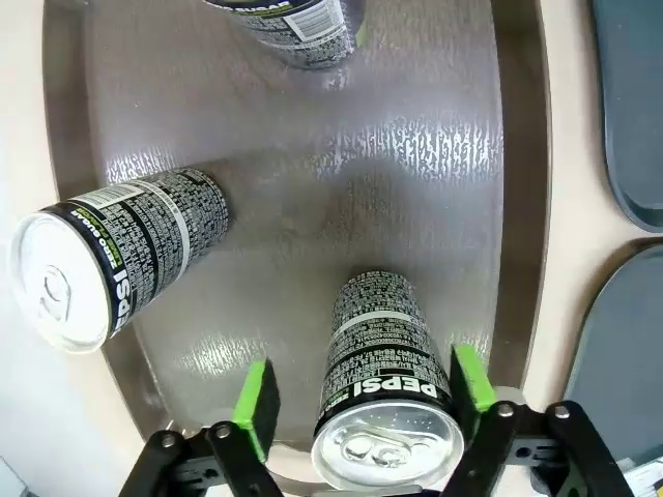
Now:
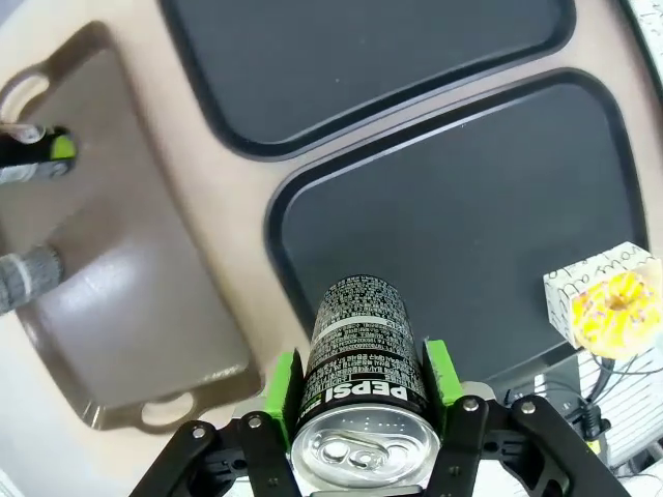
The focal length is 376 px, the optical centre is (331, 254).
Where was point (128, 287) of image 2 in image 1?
hidden
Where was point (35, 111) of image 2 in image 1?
out of view
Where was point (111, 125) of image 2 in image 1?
[451, 44]
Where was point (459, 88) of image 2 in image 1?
out of view
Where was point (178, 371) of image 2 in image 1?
hidden
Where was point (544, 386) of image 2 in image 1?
hidden
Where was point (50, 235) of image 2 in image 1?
[214, 160]
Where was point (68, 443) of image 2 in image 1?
[81, 436]
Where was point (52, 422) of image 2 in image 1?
[64, 408]
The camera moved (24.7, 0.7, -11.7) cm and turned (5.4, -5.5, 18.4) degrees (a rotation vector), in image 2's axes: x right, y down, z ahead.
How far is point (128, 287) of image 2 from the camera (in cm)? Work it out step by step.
Match in image 1: hidden, so can't triangulate
Depth by eye ~ 33.4 cm
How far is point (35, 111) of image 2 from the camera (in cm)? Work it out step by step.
Match in image 1: out of view, so can't triangulate
Depth by eye ~ 29.0 cm
